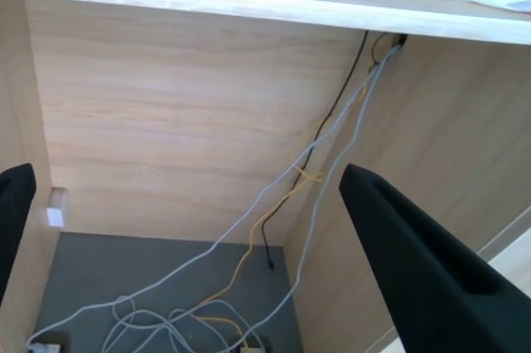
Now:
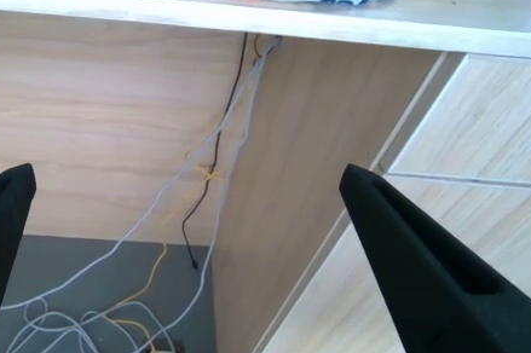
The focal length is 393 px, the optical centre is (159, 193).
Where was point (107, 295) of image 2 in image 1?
[190, 294]
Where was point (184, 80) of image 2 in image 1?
[294, 85]
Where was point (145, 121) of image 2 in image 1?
[247, 124]
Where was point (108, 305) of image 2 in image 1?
[194, 303]
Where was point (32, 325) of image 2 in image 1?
[122, 323]
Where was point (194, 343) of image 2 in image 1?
[279, 341]
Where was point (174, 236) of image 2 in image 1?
[256, 237]
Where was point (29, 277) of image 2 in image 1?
[113, 277]
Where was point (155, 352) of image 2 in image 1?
[246, 349]
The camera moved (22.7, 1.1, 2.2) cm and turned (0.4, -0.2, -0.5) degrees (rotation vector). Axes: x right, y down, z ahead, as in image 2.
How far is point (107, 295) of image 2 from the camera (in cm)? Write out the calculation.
Match in image 1: (190, 294)
Lens distortion: small
With the camera's turn undone = (190, 294) rotated by (-0.4, 0.2, 0.5) degrees = (191, 297)
Parallax in x = 191 - 107 = 84 px
Pixels from centre = 191 - 159 = 32 px
Depth = (focal length × move right - pixels from centre × move ahead) / parallax = (393 × 22.7 - 32 × 2.2) / 84 = (8921.1 - 70.4) / 84 = 8850.7 / 84 = 105.4 cm
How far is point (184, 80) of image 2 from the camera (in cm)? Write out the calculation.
Match in image 1: (294, 85)
Lens distortion: small
With the camera's turn undone = (294, 85) rotated by (-0.4, 0.2, 0.5) degrees = (296, 89)
Parallax in x = 296 - 184 = 112 px
Pixels from centre = 296 - 159 = 137 px
Depth = (focal length × move right - pixels from centre × move ahead) / parallax = (393 × 22.7 - 137 × 2.2) / 112 = (8921.1 - 301.4) / 112 = 8619.7 / 112 = 77.0 cm
